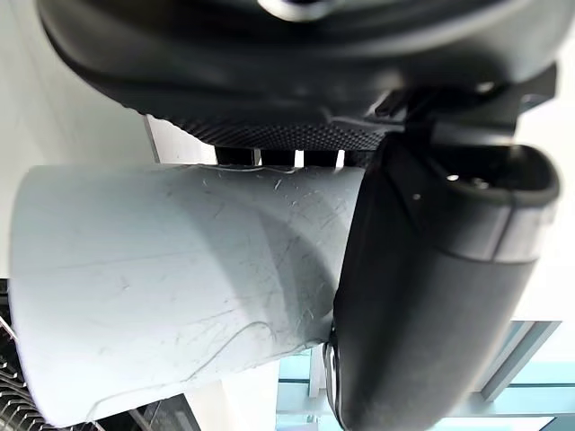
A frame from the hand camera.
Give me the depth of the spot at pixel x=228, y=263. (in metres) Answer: Around 0.07 m
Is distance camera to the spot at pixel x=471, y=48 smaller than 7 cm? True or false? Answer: True
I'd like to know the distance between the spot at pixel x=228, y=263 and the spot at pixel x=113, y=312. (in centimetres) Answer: Around 3 cm
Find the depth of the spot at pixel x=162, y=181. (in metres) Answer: Around 0.07 m
